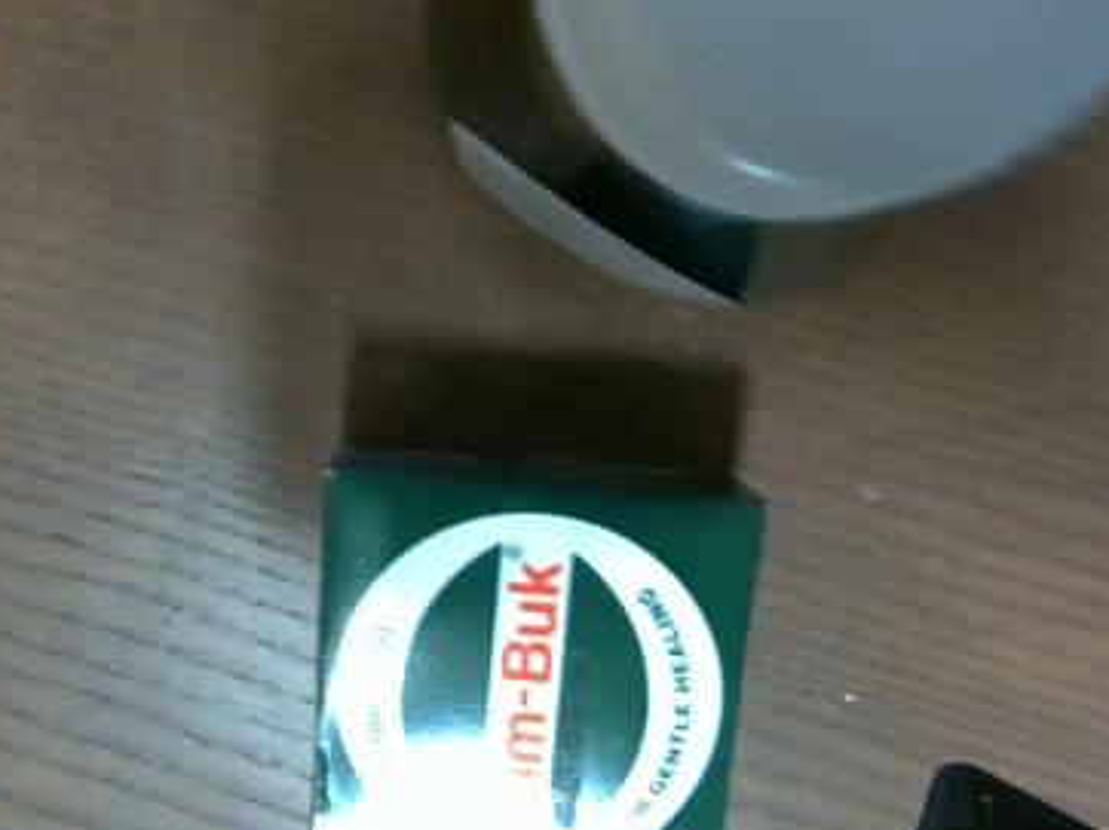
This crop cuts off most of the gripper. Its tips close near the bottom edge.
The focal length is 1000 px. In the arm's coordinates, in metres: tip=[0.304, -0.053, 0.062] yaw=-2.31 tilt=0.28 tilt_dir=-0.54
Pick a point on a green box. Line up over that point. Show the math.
Green box: at (537, 583)
Where the gripper would land: (420, 648)
Gap right in the image ≈ 0.015 m
Gap up in the image ≈ 0.010 m
Image right, in the arm's axes = (cos(yaw), sin(yaw)) = (cos(-2.31), sin(-2.31)) = (-0.674, -0.739)
Image up, in the arm's axes = (-sin(yaw), cos(yaw)) = (0.739, -0.674)
Move = gap right × image right + gap up × image up = 0.015 × (-0.674, -0.739) + 0.010 × (0.739, -0.674) = (-0.003, -0.018) m
New position = tip + move = (0.304, -0.053) + (-0.003, -0.018) = (0.301, -0.071) m
Length of the move = √((-0.003)² + (-0.018)²) = 0.018 m
Lined up already (within 0.02 m)? 0.018 < 0.02, so yes
